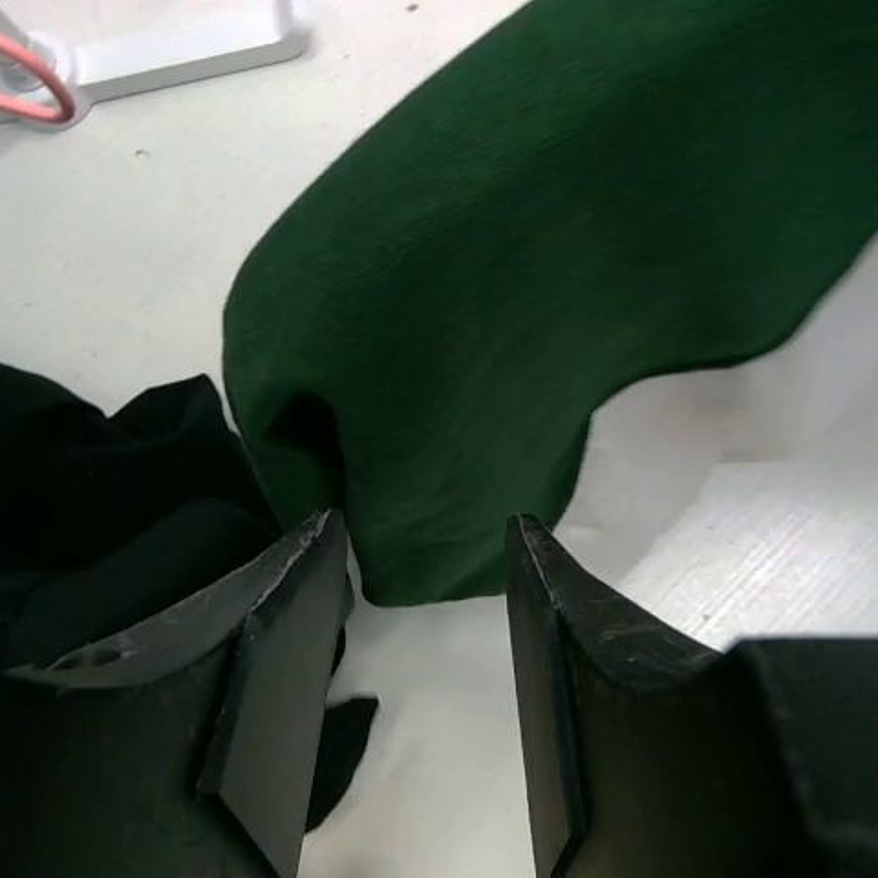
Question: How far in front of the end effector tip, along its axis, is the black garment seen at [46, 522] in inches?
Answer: Around 3.8in.

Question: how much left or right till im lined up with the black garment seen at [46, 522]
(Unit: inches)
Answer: Left 7.0in.

